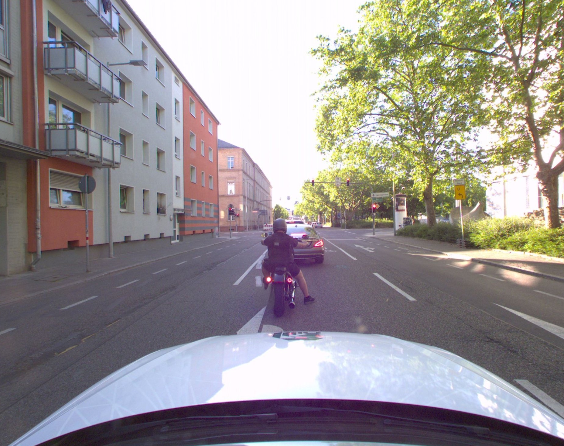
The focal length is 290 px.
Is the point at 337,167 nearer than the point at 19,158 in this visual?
No

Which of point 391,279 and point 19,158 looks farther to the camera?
point 19,158

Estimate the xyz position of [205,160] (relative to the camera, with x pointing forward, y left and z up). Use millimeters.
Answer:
(27682, 7120, 5772)

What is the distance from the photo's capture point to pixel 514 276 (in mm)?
7787

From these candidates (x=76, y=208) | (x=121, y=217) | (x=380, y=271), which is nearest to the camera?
(x=380, y=271)

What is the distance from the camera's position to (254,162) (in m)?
59.6

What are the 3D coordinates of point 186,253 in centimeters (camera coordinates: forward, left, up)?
(1603, 509, -162)

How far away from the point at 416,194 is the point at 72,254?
65.7 ft

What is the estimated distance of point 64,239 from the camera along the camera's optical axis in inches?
438

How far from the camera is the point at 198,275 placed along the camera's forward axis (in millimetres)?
9079

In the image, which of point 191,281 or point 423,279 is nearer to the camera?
point 423,279

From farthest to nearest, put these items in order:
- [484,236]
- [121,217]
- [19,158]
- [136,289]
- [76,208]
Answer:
[121,217], [484,236], [76,208], [19,158], [136,289]

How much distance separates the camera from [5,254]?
920cm

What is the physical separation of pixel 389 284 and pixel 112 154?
1154 centimetres

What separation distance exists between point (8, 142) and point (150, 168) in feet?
27.3

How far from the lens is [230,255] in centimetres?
1434

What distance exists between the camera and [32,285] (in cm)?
816

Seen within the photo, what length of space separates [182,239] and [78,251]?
420 inches

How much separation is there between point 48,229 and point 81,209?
1.92 meters

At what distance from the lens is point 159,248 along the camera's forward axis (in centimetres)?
1781

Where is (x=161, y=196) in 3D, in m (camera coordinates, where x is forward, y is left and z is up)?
(19.36, 7.79, 1.70)

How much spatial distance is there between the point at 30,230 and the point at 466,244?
703 inches

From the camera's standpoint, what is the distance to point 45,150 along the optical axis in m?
10.3
